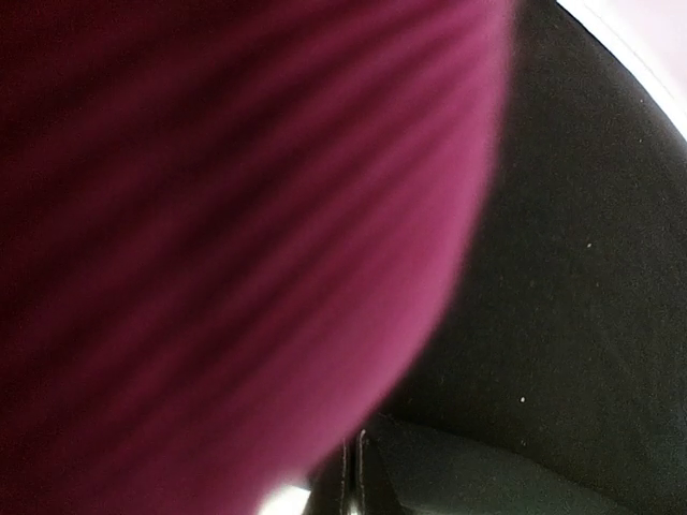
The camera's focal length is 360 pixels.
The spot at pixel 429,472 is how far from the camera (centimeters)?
It's 18.3 centimeters away.
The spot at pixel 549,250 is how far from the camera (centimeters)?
It's 20.6 centimeters away.
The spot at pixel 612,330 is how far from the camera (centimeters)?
It's 21.5 centimeters away.
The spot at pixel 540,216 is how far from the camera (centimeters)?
It's 20.5 centimeters away.
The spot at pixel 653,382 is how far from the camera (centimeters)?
It's 22.4 centimeters away.
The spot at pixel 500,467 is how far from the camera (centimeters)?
It's 19.5 centimeters away.
